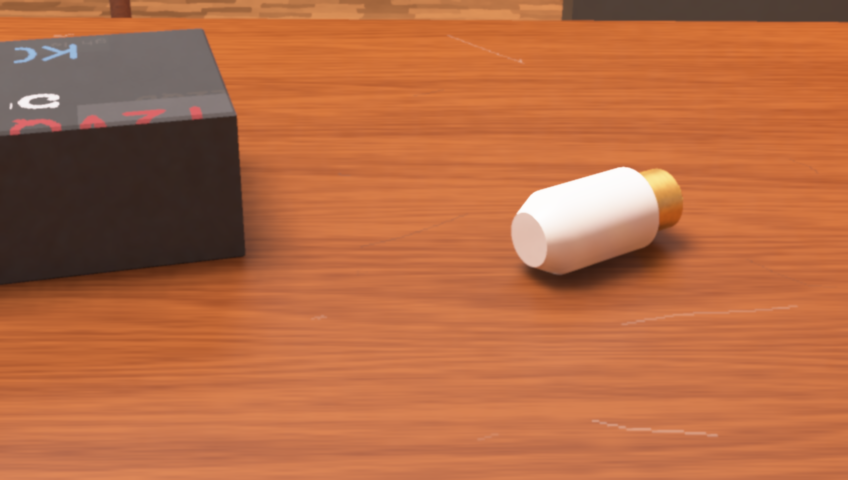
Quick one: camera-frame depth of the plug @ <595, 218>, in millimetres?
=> About 291 mm.
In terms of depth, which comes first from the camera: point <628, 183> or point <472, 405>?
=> Point <472, 405>.
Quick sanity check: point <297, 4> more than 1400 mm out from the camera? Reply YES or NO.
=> YES.
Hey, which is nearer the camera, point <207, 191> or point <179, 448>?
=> Point <179, 448>.
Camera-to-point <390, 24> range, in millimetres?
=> About 494 mm.
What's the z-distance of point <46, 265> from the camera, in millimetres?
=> About 291 mm.
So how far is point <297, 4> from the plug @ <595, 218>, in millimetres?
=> About 2655 mm.
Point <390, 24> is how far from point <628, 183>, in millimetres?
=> About 219 mm.
